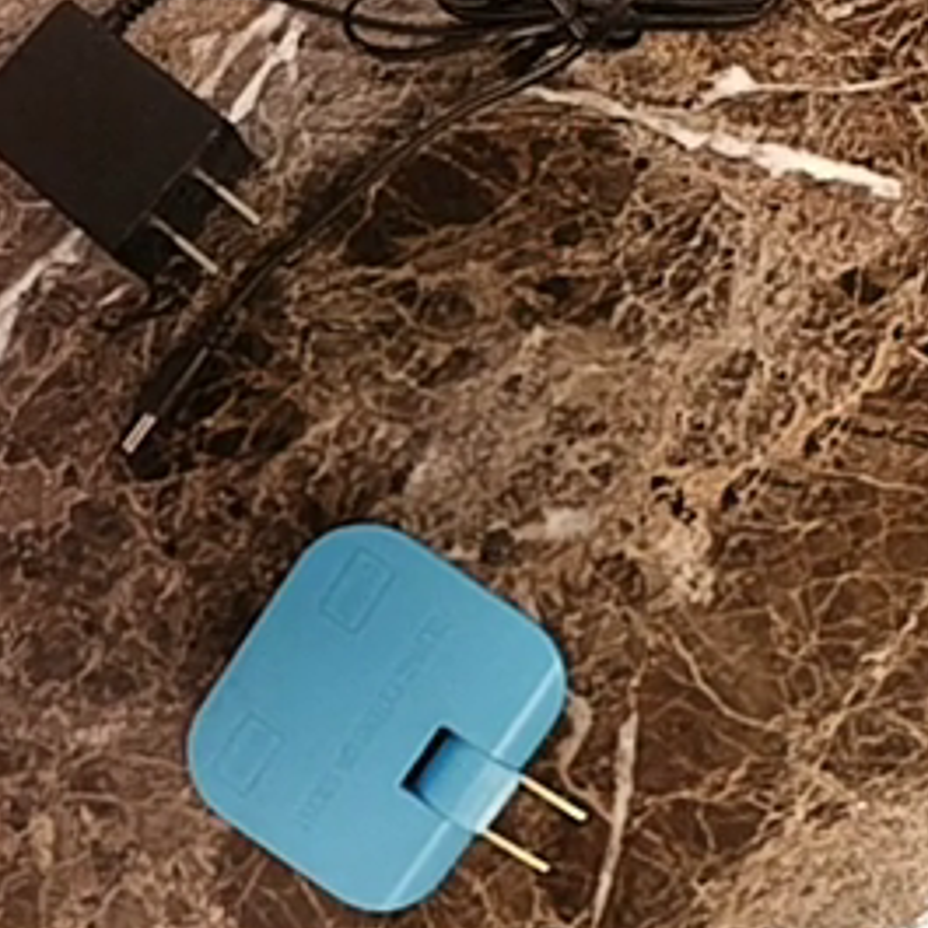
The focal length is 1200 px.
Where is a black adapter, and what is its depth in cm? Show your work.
Pixel: (92, 124)
Edge pixels: (70, 215), (183, 85)
Size in pixels = √((183 − 70)² + (215 − 85)²) = 172 px
Physical size ≈ 3.3 cm
Depth = focal length × physical size / size in pixels = 1200 × 3.3 / 172 = 23.0 cm
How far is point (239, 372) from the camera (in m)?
0.243
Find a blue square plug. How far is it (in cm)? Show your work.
Pixel: (372, 726)
Edge pixels: (313, 877), (498, 601)
Size in pixels = √((498 − 313)² + (877 − 601)²) = 332 px
Physical size ≈ 6.4 cm
Depth = focal length × physical size / size in pixels = 1200 × 6.4 / 332 = 23.1 cm
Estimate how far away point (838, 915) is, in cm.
22.6
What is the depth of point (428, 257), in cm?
24.1
